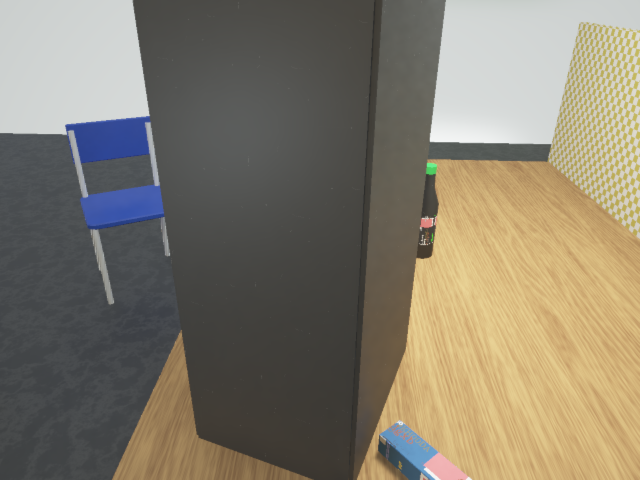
true distance the surface at (583, 342) to the surface at (79, 423) (centimeters) = 177
the surface at (129, 296)/the bottle seen at (428, 214) farther from lens = surface at (129, 296)
depth margin the surface at (79, 423) over the surface at (583, 342) (centimeters) = 94
the surface at (567, 181) distance to camera (centimeters) = 171
the surface at (163, 361) distance from viewpoint (centimeters) = 219
the surface at (318, 399) to the bottle seen at (428, 214) straight line (centimeters) = 67
depth at the surface at (63, 400) (centimeters) = 198
distance from camera to the surface at (318, 399) (centimeters) = 60
